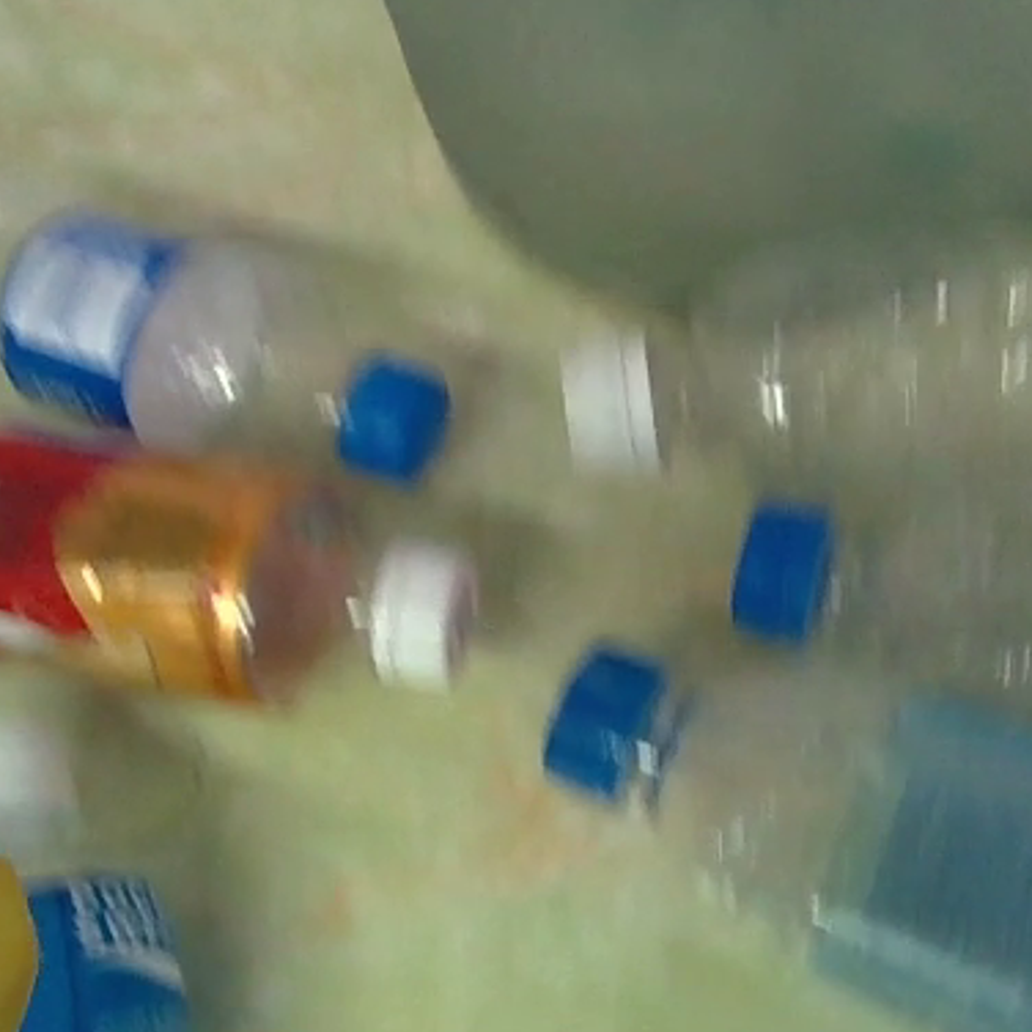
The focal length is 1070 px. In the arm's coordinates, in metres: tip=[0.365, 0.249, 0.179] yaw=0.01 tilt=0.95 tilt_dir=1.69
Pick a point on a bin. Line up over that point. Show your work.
Bin: at (808, 17)
Going straight down, the gripper lands at: (672, 1002)
Offset right in the picture: about 0.046 m
Offset up in the picture: about 0.159 m
Picture right, in the arm's axes = (cos(yaw), sin(yaw)) = (cos(0.01), sin(0.01)) = (1.000, 0.010)
Picture up, in the arm's axes = (-sin(yaw), cos(yaw)) = (-0.010, 1.000)
Move = offset right * picture right + offset up * picture up = 0.046 * (1.000, 0.010) + 0.159 * (-0.010, 1.000) = (0.044, 0.159) m
New position = tip + move = (0.365, 0.249) + (0.044, 0.159) = (0.409, 0.408) m
Distance to move = sqrt(0.044^2 + 0.159^2) = 0.165 m
Lined up already (within 0.02 m)? 0.165 >= 0.02, so no
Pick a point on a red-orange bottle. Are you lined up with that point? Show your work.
Red-orange bottle: at (166, 550)
Going straight down, the gripper lands at: (672, 1002)
Offset right in the picture: about -0.098 m
Offset up in the picture: about 0.088 m
Picture right, in the arm's axes = (cos(yaw), sin(yaw)) = (cos(0.01), sin(0.01)) = (1.000, 0.010)
Picture up, in the arm's axes = (-sin(yaw), cos(yaw)) = (-0.010, 1.000)
Move = offset right * picture right + offset up * picture up = -0.098 * (1.000, 0.010) + 0.088 * (-0.010, 1.000) = (-0.099, 0.087) m
New position = tip + move = (0.365, 0.249) + (-0.099, 0.087) = (0.266, 0.336) m
Distance to move = sqrt((-0.099)^2 + 0.087^2) = 0.132 m
Lined up (within 0.02 m)? 0.132 >= 0.02, so no
